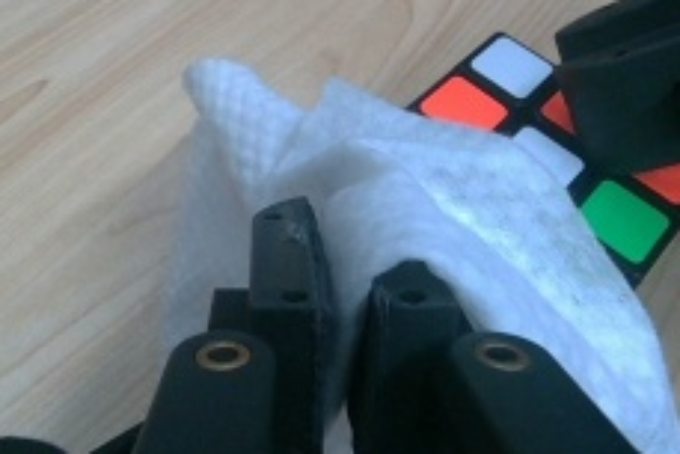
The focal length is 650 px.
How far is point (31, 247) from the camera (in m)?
0.176
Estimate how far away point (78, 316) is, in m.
0.167
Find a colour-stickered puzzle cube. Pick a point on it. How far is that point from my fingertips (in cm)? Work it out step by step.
Where the fingertips would meet: pixel (319, 277), depth ≈ 11.4 cm
Colour-stickered puzzle cube: pixel (497, 93), depth ≈ 13.8 cm
Forward = object depth − fingertip depth = 13.8 − 11.4 = 2.4 cm
Right of the fingertips ≈ 4.0 cm
Down from the fingertips ≈ -3.8 cm
Straight-line distance = √(forward² + right² + down²) = √(2.4² + 4.0² + (-3.8)²) = 6.0 cm
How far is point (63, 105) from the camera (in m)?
0.202
